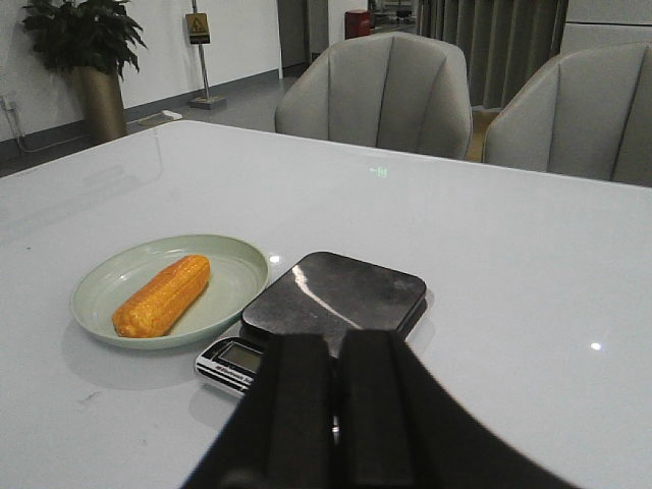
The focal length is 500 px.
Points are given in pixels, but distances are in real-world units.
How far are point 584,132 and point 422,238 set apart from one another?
60.2 cm

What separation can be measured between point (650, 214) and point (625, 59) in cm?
46.6

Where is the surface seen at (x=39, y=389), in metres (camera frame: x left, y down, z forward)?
(0.242, 0.134, 0.431)

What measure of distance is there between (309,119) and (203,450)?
3.237 feet

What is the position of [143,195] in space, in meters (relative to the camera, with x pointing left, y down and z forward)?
(0.288, -0.060, 0.806)

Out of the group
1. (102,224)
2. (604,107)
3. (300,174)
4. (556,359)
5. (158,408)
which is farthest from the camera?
(604,107)

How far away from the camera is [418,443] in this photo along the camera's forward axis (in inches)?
2.87

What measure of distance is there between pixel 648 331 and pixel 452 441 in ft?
1.632

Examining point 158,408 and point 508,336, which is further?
point 508,336

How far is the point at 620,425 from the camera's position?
0.380 m

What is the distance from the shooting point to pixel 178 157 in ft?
3.161

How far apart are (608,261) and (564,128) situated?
0.548 metres

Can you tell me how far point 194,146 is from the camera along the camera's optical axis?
102.5 centimetres

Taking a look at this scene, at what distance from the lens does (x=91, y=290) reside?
0.529 meters

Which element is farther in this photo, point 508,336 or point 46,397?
point 508,336

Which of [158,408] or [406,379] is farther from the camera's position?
[158,408]

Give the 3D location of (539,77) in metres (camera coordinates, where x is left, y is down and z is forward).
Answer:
(-0.444, -0.317, 1.038)

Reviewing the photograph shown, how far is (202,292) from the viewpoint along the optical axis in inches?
21.13

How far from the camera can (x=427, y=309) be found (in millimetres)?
511

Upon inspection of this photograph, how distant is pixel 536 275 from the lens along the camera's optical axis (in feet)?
1.848

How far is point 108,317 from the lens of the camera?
503mm

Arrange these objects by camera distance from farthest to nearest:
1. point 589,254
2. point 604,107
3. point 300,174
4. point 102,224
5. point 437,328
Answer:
point 604,107, point 300,174, point 102,224, point 589,254, point 437,328

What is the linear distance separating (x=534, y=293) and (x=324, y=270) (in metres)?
0.224
